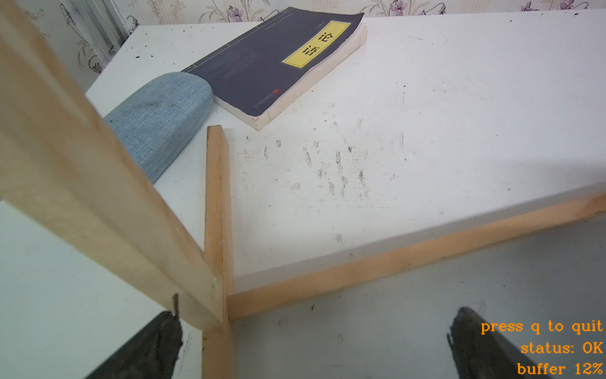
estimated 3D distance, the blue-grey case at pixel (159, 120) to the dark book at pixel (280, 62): 13.5 centimetres.
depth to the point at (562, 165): 20.9 centimetres.
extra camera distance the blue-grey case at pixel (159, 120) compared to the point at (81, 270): 4.0 centimetres.
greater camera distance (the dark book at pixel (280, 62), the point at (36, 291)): The dark book at pixel (280, 62).
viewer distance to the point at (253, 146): 24.8 centimetres.
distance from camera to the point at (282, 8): 37.0 centimetres.
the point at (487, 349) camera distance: 7.7 centimetres.
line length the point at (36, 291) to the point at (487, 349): 25.1 centimetres.
